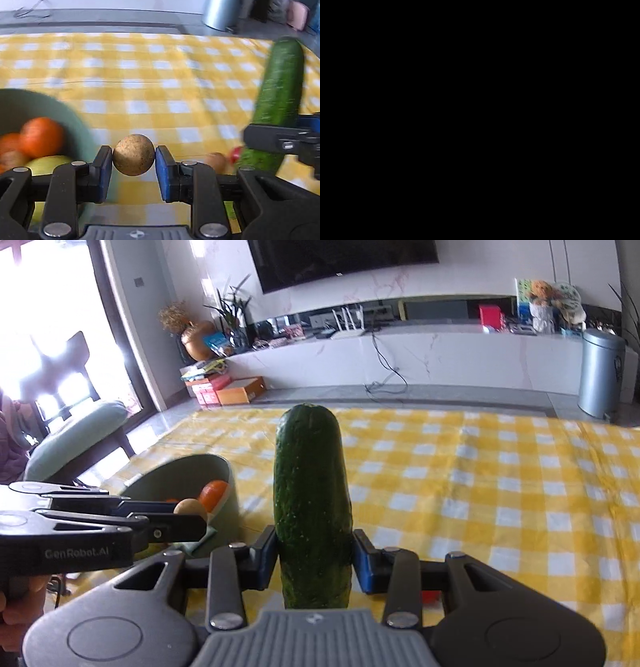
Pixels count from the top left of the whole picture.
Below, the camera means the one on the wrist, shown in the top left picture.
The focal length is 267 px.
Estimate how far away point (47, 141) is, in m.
0.241
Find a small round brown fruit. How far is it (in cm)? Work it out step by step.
Position in the image: (133, 154)
Edges: (133, 134), (133, 176)
Apparent span = 176 − 134 = 42 px
True span ≈ 2.5 cm
Distance from the camera = focal length × true span ÷ apparent span = 267 × 2.5 ÷ 42 = 15.9 cm
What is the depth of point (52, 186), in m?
0.085
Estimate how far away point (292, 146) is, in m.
0.150
